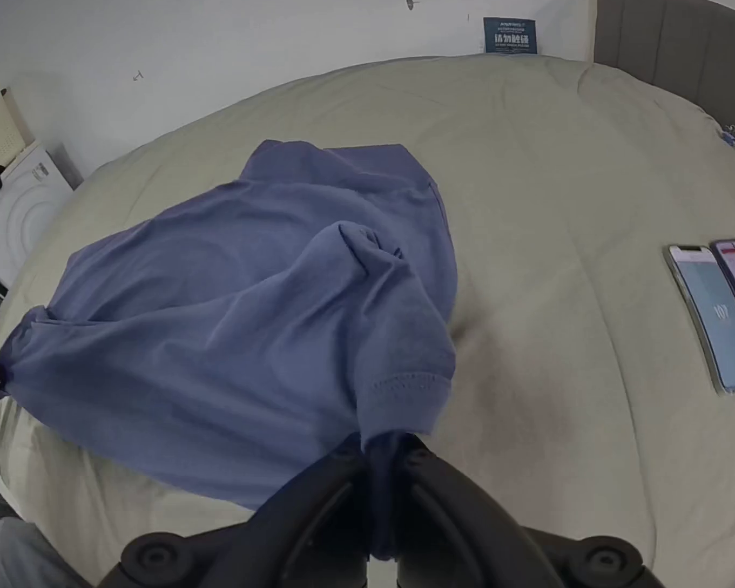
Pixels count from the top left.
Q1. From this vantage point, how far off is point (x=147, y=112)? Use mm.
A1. 845 mm.

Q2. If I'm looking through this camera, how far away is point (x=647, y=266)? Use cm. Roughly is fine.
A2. 18 cm.

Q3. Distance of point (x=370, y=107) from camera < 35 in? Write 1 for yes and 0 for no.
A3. 1

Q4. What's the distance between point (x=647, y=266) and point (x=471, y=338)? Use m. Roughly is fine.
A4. 0.17 m.

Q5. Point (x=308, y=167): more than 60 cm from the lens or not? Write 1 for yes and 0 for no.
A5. 0

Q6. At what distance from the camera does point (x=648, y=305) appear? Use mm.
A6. 162 mm.

